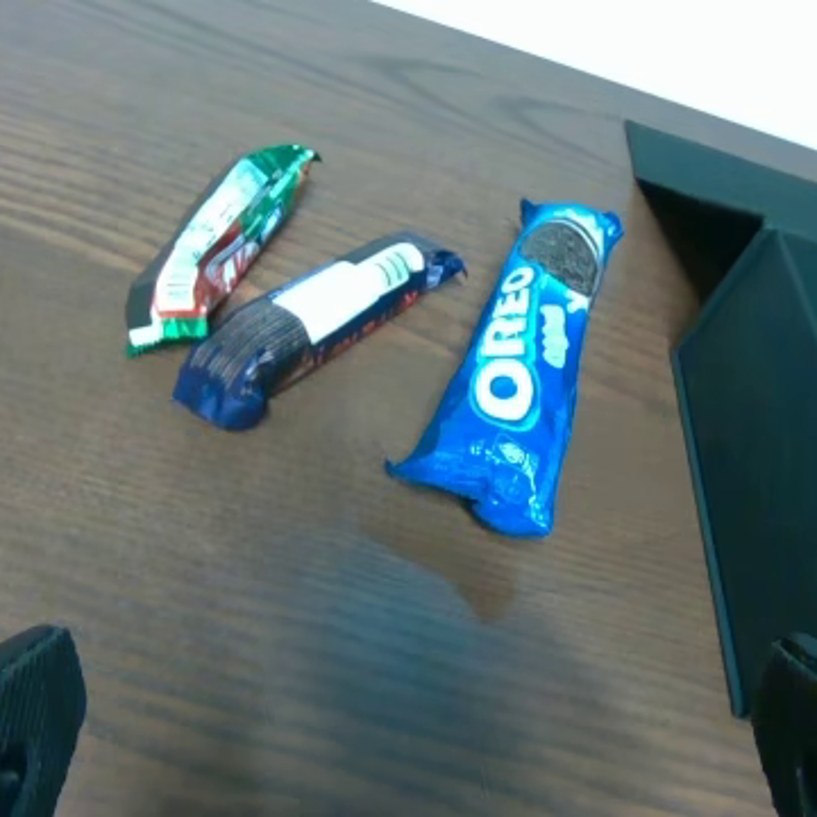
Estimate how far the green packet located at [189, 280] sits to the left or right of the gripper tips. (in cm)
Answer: left by 8.1 cm
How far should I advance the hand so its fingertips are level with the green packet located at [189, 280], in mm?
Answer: 191 mm
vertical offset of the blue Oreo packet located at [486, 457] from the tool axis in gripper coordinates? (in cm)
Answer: down by 5.1 cm
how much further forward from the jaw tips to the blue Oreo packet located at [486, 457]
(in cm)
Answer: 14.5 cm
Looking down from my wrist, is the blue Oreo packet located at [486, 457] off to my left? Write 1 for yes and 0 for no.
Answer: 0
